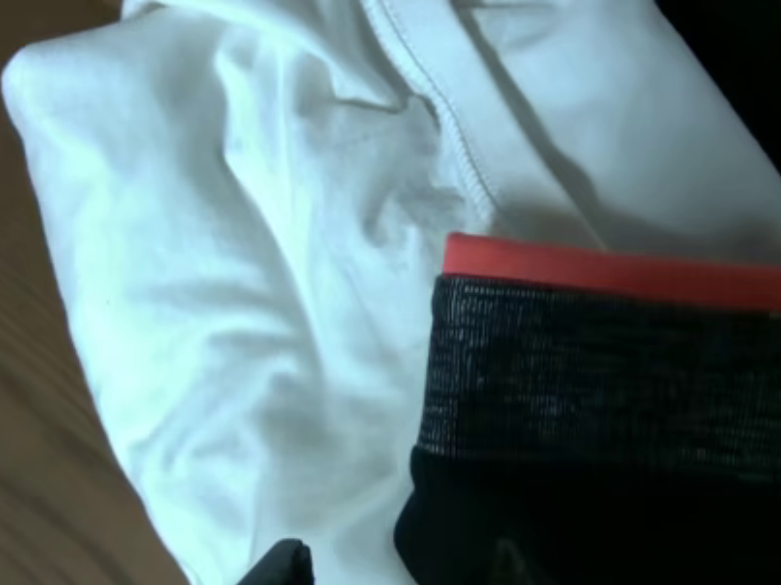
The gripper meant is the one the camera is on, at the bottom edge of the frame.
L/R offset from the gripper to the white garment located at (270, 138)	Left 35 mm.
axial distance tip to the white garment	107 mm.
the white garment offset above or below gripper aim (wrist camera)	Up 48 mm.
